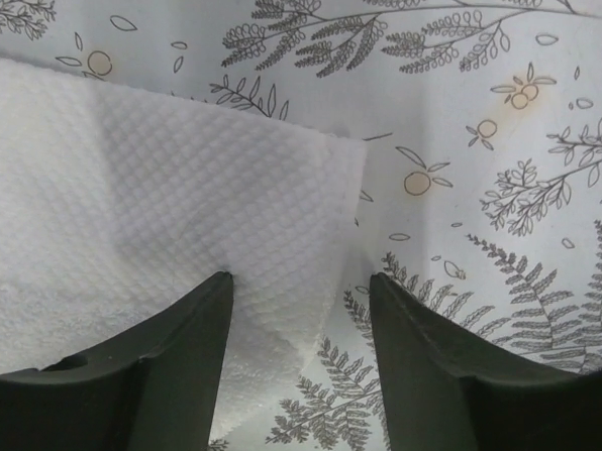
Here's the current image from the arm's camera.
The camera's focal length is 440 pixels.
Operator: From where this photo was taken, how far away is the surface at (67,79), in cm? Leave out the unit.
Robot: 13.7
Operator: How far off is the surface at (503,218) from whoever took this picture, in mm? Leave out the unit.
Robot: 147
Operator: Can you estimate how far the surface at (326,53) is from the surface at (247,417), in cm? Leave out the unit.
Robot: 13.7
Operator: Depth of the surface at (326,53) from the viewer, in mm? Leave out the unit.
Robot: 135
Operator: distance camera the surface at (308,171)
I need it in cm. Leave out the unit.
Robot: 14.3
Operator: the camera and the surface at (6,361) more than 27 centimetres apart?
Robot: no
